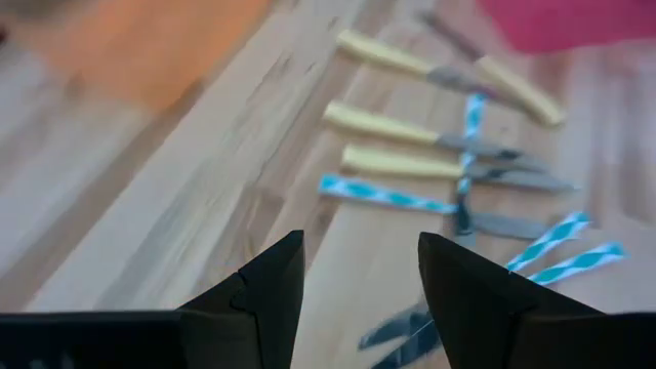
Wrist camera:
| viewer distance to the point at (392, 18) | 409 millimeters |
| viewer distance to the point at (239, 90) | 342 millimeters |
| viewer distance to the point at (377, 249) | 274 millimeters |
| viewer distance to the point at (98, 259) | 256 millimeters |
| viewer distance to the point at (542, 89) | 369 millimeters |
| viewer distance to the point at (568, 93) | 368 millimeters |
